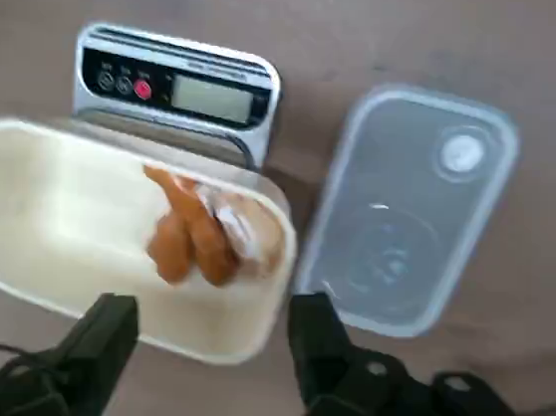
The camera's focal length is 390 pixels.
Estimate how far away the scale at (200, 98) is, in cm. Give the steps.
Real span: about 14.7 cm
Edges: (74, 67), (273, 117)
Apparent span = sqrt((273 - 74)^2 + (117 - 67)^2) = 205 px
Distance from the camera = focal length * real span / apparent span = 390 * 14.7 / 205 = 28.0 cm
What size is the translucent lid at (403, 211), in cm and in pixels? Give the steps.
Real span: about 19.3 cm
Edges: (359, 326), (448, 95)
Apparent span = sqrt((448 - 359)^2 + (326 - 95)^2) = 248 px
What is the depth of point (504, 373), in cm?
31.4
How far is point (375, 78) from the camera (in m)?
0.262
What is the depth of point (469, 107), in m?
0.255
